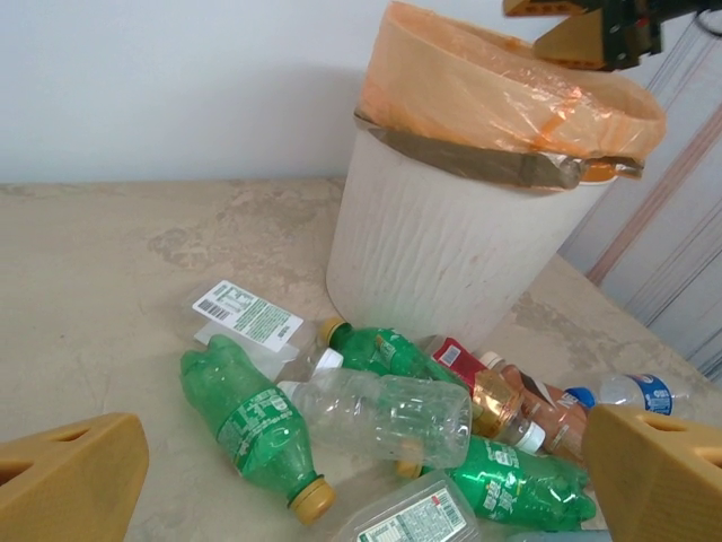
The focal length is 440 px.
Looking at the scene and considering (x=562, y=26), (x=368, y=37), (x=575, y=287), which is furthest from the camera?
(x=575, y=287)

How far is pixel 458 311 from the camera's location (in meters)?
0.43

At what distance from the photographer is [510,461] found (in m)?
0.34

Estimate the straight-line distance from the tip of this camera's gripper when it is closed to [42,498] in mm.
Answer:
56

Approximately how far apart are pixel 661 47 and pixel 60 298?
0.57m

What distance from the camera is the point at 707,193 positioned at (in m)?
0.65

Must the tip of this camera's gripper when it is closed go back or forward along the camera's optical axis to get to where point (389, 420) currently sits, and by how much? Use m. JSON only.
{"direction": "forward", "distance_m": 0.225}

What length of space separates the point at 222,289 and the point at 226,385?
12.3 centimetres

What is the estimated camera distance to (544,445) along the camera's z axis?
41.6cm

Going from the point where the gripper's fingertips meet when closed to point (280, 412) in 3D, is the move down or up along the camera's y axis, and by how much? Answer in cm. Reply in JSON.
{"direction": "down", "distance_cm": 7.2}

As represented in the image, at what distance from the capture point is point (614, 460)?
8.1 centimetres

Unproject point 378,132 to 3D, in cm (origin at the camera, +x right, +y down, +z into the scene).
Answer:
(1.9, -11.7, 37.9)

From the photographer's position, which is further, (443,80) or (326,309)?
(326,309)

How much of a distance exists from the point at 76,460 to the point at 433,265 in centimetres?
34.9

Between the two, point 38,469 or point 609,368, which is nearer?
point 38,469

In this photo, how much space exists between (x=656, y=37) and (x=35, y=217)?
62.8cm

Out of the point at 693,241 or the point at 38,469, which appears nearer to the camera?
the point at 38,469

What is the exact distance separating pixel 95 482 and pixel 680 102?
85.9 cm

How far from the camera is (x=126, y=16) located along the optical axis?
49.8 centimetres

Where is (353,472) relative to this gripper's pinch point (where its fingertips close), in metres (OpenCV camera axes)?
(-0.003, 0.137, 0.274)

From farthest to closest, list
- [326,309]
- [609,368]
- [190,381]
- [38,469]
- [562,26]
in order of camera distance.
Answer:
[609,368] → [326,309] → [562,26] → [190,381] → [38,469]

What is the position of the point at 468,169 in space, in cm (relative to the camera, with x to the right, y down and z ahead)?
(8.6, -7.5, 33.7)

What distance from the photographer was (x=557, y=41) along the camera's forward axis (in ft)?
1.27

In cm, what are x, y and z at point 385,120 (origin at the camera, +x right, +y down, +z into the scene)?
(2.4, -12.4, 37.0)

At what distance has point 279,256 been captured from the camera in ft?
1.84

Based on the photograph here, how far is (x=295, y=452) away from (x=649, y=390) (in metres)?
0.39

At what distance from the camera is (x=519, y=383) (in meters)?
0.45
